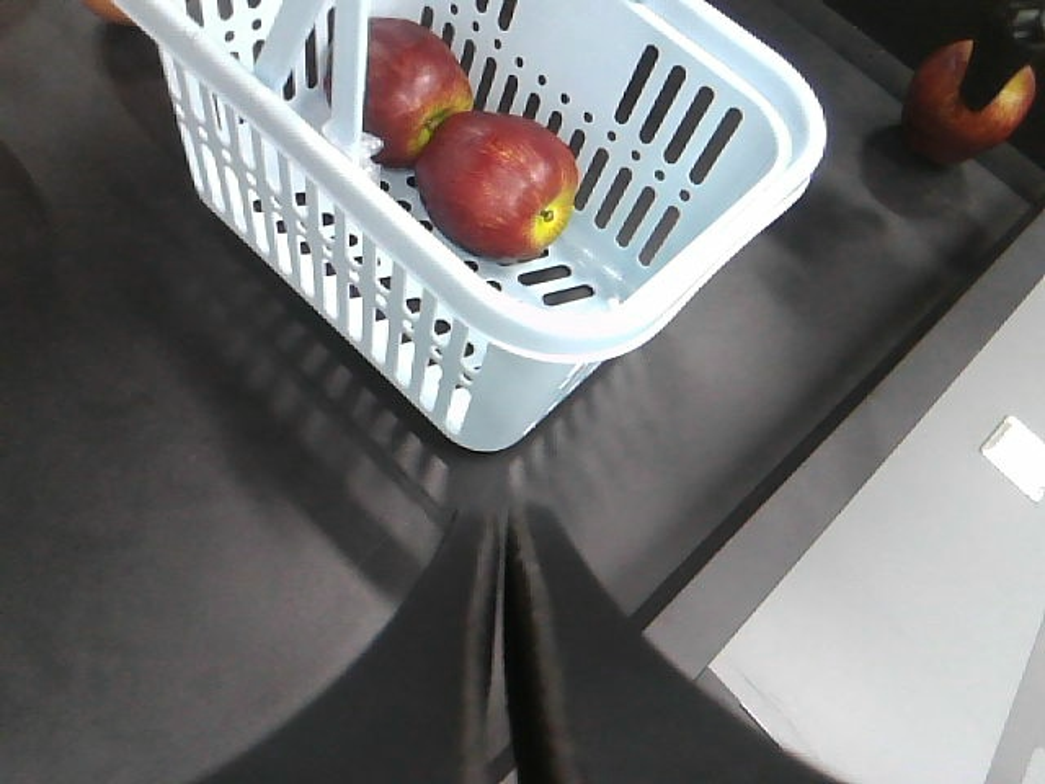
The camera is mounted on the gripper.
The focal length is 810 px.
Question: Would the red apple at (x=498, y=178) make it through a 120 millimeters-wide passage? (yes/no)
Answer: Yes

